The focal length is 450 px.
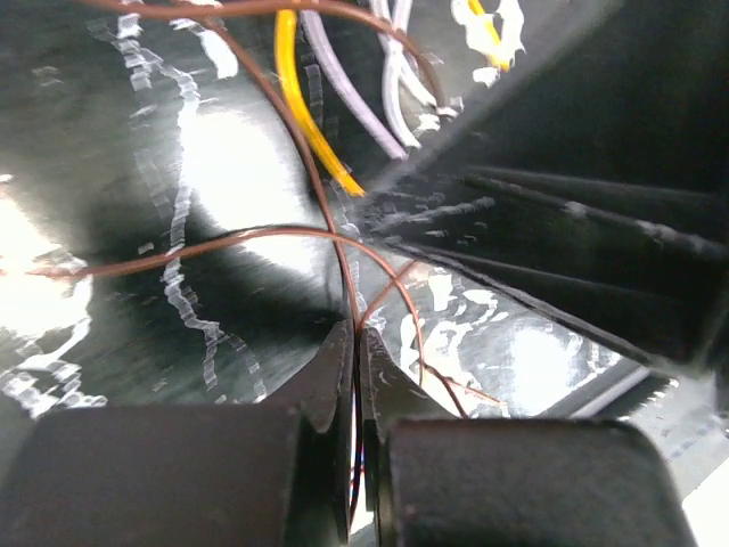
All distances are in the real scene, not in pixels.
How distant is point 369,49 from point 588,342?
177 millimetres

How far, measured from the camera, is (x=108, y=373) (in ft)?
0.40

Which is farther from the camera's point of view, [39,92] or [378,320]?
[378,320]

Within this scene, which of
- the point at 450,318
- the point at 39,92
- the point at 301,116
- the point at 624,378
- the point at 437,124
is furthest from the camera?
the point at 624,378

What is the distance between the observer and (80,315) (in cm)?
11.6

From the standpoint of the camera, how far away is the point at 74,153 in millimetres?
106

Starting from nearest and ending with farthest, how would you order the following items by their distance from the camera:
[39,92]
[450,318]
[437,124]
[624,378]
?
[39,92]
[437,124]
[450,318]
[624,378]

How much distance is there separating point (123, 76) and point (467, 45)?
0.11m

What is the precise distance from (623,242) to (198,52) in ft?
0.35

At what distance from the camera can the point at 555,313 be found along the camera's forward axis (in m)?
0.09

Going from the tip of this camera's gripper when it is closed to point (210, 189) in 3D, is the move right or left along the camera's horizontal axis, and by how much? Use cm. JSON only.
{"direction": "left", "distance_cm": 4.1}

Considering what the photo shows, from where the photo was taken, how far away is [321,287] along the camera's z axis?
14.6 cm

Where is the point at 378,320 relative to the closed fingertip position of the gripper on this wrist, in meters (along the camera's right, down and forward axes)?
(0.006, -0.004, 0.012)

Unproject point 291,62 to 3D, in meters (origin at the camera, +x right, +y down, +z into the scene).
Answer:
(-0.020, -0.058, 0.120)

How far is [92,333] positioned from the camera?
0.388ft

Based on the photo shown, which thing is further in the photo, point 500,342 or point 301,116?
point 500,342

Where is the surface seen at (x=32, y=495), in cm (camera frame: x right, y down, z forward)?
(-2.2, 1.5, 2.9)

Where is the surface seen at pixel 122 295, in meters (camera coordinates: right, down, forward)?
(-0.066, 0.005, 0.119)

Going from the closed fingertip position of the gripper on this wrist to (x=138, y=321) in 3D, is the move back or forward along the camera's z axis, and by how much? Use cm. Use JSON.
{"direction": "back", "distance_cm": 2.7}

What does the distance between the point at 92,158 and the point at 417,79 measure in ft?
0.32

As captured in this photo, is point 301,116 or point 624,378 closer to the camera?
point 301,116

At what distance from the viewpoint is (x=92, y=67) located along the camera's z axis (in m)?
0.10

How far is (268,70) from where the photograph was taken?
121mm

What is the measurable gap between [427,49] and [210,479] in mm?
144

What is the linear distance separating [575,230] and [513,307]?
115mm

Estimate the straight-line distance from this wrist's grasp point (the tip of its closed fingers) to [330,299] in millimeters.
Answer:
16

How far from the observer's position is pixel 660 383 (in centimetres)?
27.4
